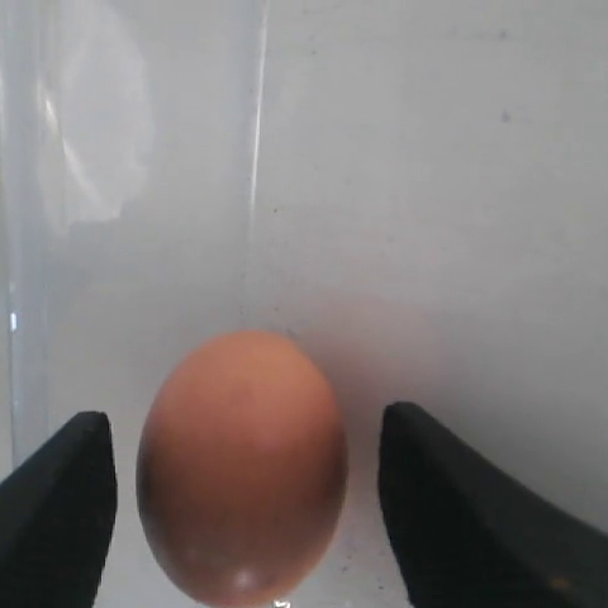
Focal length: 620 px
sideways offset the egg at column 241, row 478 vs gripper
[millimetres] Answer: left by 1 mm
